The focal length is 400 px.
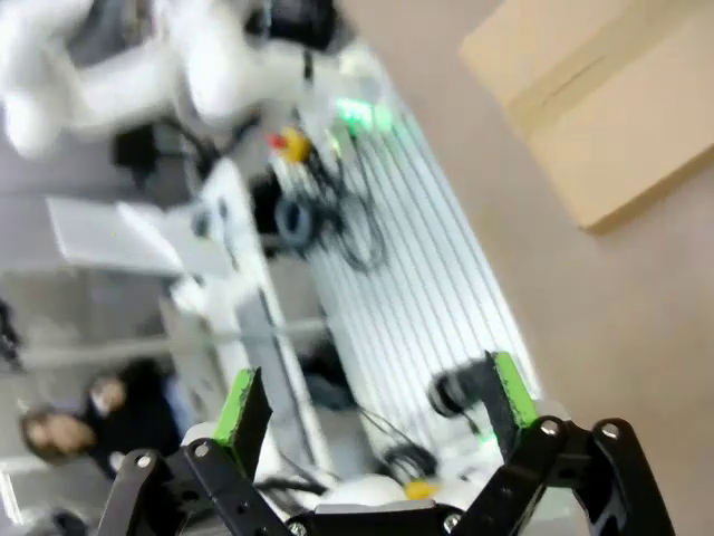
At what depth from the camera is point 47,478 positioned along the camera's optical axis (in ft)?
5.413

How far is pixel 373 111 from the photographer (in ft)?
2.600

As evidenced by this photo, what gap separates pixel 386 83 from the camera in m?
0.767

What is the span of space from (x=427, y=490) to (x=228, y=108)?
2.501ft

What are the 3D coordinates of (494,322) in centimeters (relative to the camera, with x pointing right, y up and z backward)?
(23.0, -7.6, -65.7)

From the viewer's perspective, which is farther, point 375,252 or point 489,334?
point 375,252

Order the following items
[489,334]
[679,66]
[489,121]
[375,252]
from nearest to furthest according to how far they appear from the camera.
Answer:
[679,66]
[489,121]
[489,334]
[375,252]

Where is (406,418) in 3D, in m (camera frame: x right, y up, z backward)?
(0.101, -0.293, -0.808)

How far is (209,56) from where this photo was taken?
0.564 metres

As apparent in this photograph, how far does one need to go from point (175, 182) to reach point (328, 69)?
8.920 feet

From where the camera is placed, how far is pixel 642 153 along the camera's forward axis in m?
0.280

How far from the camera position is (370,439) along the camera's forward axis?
0.884 meters

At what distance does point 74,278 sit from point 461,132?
8.851 feet

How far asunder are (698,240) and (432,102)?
40.9cm

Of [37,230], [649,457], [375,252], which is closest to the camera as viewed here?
[649,457]

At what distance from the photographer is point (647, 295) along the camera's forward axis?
14.57 inches

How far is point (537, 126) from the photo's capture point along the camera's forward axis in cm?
35.4

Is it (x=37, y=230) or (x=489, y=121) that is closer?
(x=489, y=121)

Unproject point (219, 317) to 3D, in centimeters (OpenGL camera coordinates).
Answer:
(-38.9, -11.5, -109.8)

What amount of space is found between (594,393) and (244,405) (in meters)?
0.443

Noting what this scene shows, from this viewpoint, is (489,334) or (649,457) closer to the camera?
(649,457)

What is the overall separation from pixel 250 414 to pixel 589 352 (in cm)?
43.0

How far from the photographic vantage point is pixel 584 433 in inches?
3.72
